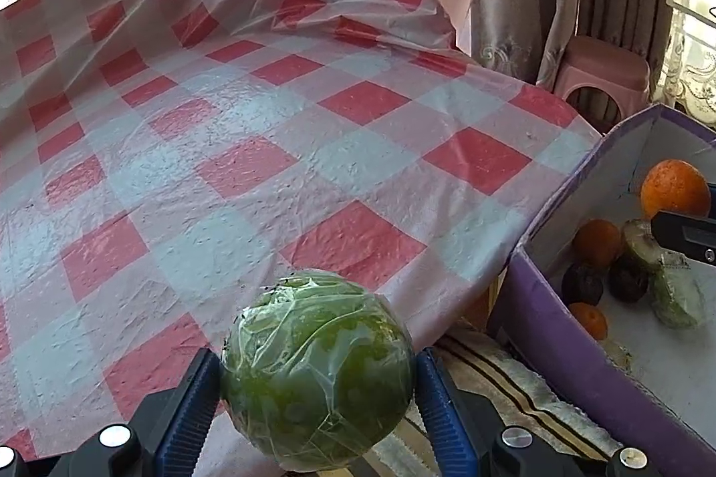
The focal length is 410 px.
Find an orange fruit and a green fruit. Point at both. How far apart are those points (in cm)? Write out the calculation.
Orange fruit: at (667, 186), depth ≈ 13.3 cm
Green fruit: at (317, 361), depth ≈ 9.5 cm
Offset in the image plane ≈ 16.6 cm
Depth offset = 13.3 - 9.5 = 3.8 cm
Distance = √(offset in the image plane² + depth offset²) = √(16.6² + 3.8²) = 17.0 cm
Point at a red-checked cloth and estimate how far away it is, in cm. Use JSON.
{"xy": [61, 211], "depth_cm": 27.7}
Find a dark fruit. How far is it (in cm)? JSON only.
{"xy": [581, 283], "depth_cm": 27.1}
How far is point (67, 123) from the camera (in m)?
0.396
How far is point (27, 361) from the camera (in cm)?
19.0
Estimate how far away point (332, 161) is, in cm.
26.5
